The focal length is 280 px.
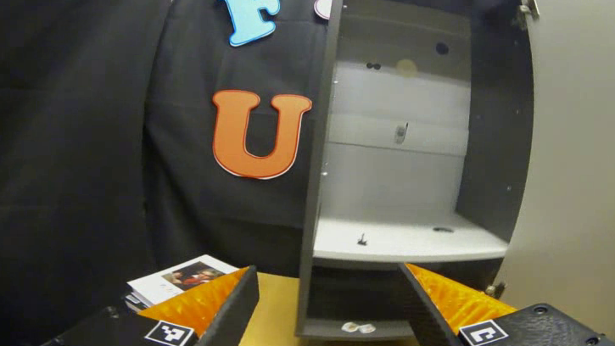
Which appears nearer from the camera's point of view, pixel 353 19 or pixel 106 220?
pixel 353 19

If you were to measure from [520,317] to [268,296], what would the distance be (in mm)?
737

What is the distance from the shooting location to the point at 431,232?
454 mm

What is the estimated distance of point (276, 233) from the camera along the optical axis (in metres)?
0.805

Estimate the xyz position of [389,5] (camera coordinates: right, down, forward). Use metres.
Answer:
(0.200, -0.480, 0.541)

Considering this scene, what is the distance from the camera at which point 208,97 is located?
78.1 cm

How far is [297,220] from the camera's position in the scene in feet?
2.601

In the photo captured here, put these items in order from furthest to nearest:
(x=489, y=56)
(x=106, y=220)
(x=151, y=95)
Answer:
(x=151, y=95)
(x=106, y=220)
(x=489, y=56)

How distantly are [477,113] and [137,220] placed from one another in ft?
3.415

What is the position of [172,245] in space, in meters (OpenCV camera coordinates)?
(-0.475, 0.294, 0.842)

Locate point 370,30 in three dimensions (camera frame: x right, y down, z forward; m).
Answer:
(0.146, -0.388, 0.559)

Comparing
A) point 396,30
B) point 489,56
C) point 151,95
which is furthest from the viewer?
point 151,95

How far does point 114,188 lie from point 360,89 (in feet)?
2.558

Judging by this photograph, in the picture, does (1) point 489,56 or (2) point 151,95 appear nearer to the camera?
(1) point 489,56

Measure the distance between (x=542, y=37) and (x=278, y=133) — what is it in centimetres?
70.1

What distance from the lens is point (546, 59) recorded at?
26.3 cm

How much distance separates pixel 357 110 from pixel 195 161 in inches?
20.69

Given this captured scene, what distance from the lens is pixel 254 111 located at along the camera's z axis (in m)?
0.775

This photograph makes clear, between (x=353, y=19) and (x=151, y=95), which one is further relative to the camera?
(x=151, y=95)

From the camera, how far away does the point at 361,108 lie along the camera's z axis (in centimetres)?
58.6

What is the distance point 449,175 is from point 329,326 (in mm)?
462

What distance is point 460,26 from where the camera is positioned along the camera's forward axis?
1.737 feet

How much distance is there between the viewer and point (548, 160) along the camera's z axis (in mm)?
281
